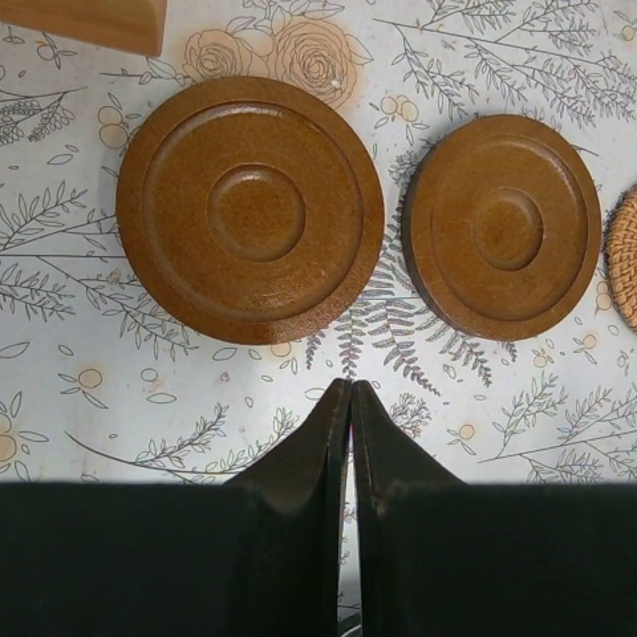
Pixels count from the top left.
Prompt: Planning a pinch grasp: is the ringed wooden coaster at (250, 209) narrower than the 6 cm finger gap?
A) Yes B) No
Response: B)

